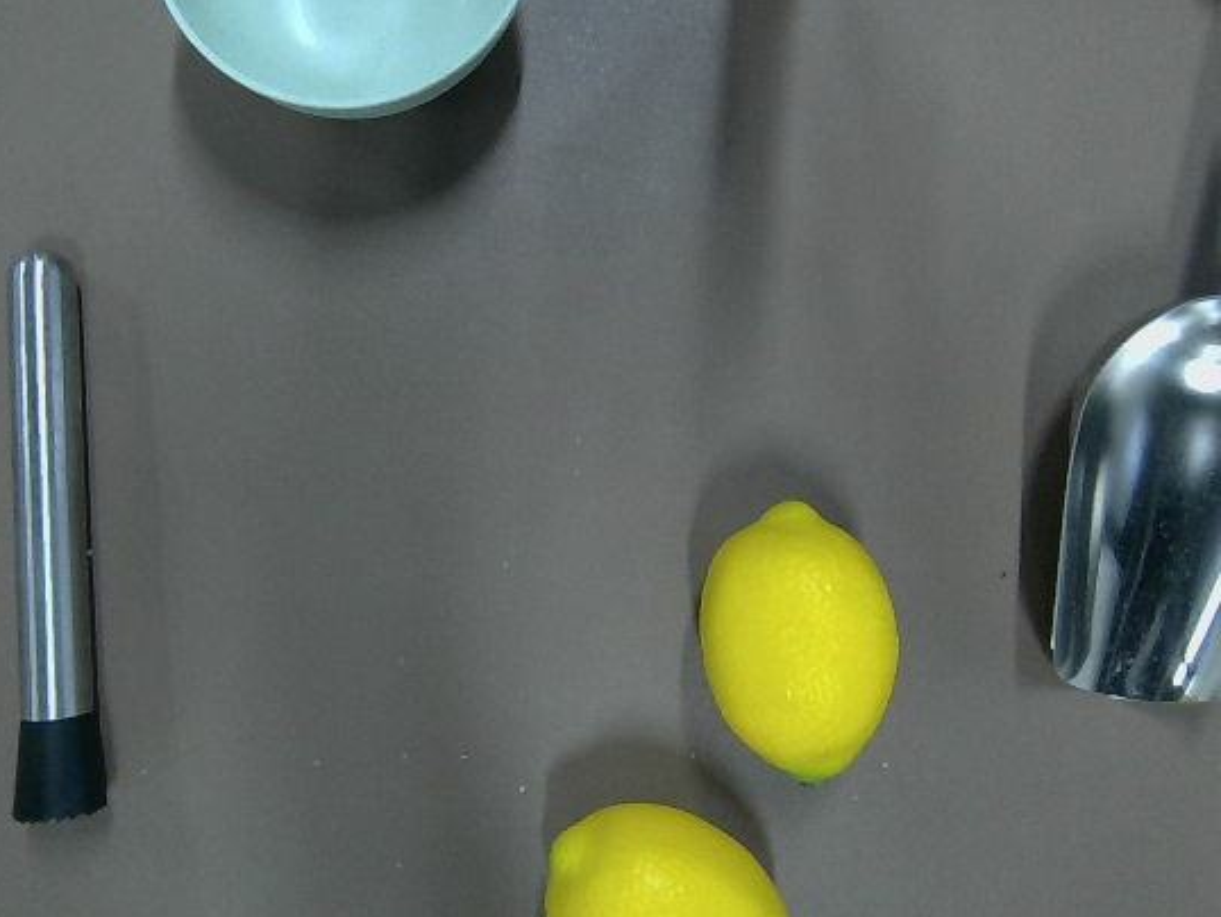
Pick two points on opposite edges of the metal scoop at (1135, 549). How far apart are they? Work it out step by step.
Real size ≈ 13.1 cm
Edges: (1135, 332), (1135, 697)
Apparent size = 697 - 332 = 365 px
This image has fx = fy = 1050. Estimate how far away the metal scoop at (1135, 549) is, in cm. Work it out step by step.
Depth = focal length * real size / apparent size = 1050 * 13.1 / 365 = 37.7 cm
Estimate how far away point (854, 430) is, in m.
0.396
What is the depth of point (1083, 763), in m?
0.385
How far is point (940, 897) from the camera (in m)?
0.384
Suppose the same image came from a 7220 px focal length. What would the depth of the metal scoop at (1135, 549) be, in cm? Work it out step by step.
Depth = focal length * real size / apparent size = 7220 * 13.1 / 365 = 259.1 cm
